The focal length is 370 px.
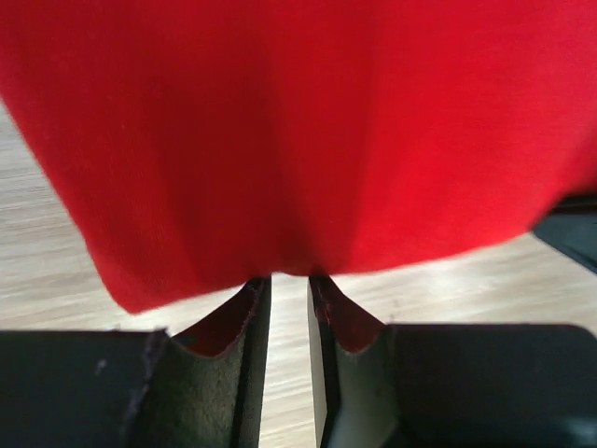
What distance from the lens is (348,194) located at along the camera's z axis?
0.128 m

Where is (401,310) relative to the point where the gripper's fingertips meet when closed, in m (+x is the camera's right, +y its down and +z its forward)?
(0.060, 0.028, 0.052)

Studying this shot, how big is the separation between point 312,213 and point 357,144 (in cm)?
2.9

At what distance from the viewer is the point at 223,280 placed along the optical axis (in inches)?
5.47

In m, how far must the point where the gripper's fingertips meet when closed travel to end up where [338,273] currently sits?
0.020

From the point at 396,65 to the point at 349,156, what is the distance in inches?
1.18

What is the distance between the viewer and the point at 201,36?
0.290 feet

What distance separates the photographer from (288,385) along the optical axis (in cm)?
22.5

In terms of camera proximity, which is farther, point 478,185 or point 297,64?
point 478,185

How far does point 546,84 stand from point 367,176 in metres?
0.063

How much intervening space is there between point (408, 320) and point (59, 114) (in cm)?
18.9

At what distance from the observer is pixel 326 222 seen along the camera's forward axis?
134 mm

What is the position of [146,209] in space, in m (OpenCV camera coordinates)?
(-0.047, -0.005, 0.113)

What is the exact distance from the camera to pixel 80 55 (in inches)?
3.35

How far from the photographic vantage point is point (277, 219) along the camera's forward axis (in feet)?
0.424

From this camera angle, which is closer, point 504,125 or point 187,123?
point 187,123

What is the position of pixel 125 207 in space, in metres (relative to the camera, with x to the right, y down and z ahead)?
(-0.053, -0.006, 0.110)

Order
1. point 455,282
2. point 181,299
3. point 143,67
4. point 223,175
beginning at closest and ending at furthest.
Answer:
point 143,67 → point 223,175 → point 181,299 → point 455,282

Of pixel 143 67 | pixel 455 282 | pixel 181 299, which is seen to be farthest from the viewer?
pixel 455 282

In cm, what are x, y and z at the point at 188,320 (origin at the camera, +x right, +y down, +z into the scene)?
(-4.9, 4.2, 16.3)

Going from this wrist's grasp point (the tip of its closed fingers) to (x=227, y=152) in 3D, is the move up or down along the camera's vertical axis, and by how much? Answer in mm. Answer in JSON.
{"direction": "up", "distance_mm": 40}

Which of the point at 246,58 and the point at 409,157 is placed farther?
the point at 409,157

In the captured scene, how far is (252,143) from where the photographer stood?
0.109m

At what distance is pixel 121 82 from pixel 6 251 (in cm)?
7.4

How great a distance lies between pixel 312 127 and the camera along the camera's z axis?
0.110m

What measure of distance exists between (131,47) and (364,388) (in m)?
0.089

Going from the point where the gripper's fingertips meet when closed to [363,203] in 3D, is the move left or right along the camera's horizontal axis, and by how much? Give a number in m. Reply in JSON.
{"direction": "right", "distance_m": 0.026}
